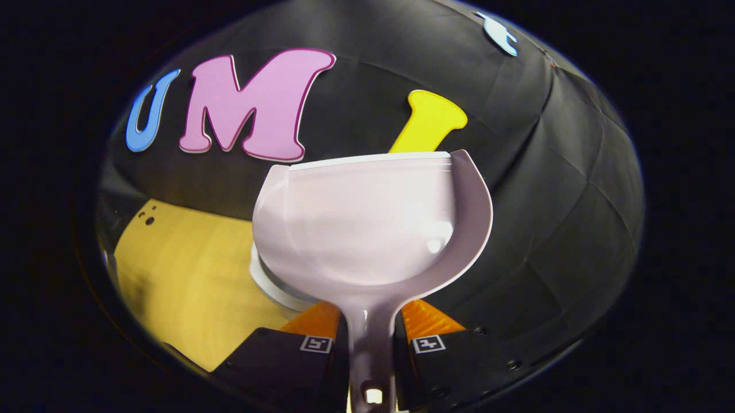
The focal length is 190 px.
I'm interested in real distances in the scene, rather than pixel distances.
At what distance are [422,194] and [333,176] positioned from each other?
0.085 m

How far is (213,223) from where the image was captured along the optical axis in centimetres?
41.8

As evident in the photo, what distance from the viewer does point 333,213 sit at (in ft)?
0.532

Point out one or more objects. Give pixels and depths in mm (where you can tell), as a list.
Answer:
- garbage bin [269, 284]
- lilac dustpan [367, 223]: 156 mm

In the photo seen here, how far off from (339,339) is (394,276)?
0.077 metres

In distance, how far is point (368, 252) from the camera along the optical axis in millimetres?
148

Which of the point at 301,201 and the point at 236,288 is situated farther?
the point at 236,288

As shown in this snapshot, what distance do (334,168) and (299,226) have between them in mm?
71

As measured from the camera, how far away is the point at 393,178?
6.43 inches

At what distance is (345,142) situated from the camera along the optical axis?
1.091ft

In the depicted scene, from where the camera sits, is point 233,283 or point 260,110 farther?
point 233,283

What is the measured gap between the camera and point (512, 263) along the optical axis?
19.95 inches

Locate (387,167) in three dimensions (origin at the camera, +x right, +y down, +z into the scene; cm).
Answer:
(1.8, -4.6, 16.5)

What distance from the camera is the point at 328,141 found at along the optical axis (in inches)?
12.79

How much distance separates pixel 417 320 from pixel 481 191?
11.7 centimetres

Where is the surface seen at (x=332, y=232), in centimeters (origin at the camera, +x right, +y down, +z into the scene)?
(-3.2, 2.1, 15.7)

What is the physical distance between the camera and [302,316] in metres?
0.091

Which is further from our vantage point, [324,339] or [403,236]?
[403,236]
